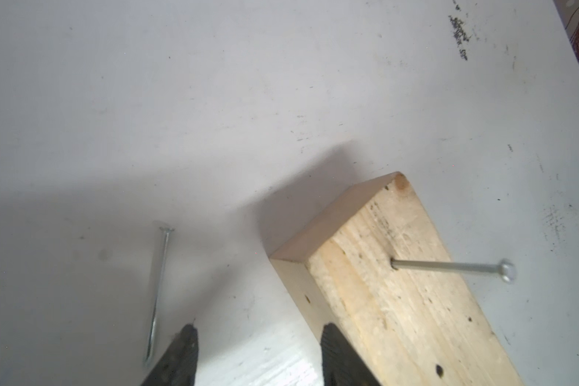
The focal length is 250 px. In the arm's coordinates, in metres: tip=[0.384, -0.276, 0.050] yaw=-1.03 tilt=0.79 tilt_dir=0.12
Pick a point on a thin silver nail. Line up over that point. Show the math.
Thin silver nail: pixel (155, 280)
Going straight down, the gripper lands at: (231, 315)
Offset right in the picture ~ -0.038 m
Offset up in the picture ~ 0.017 m
Picture right, in the arm's axes = (cos(yaw), sin(yaw)) = (cos(-1.03), sin(-1.03)) = (0.515, -0.857)
Picture up, in the arm's axes = (-sin(yaw), cos(yaw)) = (0.857, 0.515)
Move = offset right * picture right + offset up * picture up = -0.038 * (0.515, -0.857) + 0.017 * (0.857, 0.515) = (-0.005, 0.041) m
Target = tip + move = (0.384, -0.276) + (-0.005, 0.041) = (0.379, -0.235) m
Distance to move = sqrt((-0.005)**2 + 0.041**2) = 0.041 m
Lined up before moving (within 0.02 m)? 0.041 >= 0.02, so no
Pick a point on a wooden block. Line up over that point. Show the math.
Wooden block: pixel (413, 323)
Going straight down, the gripper lands at: (231, 315)
Offset right in the picture ~ 0.078 m
Offset up in the picture ~ -0.002 m
Picture right, in the arm's axes = (cos(yaw), sin(yaw)) = (cos(-1.03), sin(-1.03)) = (0.515, -0.857)
Picture up, in the arm's axes = (-sin(yaw), cos(yaw)) = (0.857, 0.515)
Move = offset right * picture right + offset up * picture up = 0.078 * (0.515, -0.857) + (-0.002) * (0.857, 0.515) = (0.038, -0.068) m
Target = tip + move = (0.384, -0.276) + (0.038, -0.068) = (0.422, -0.344) m
Distance to move = sqrt(0.038**2 + (-0.068)**2) = 0.078 m
Lined up before moving (within 0.02 m)? 0.078 >= 0.02, so no
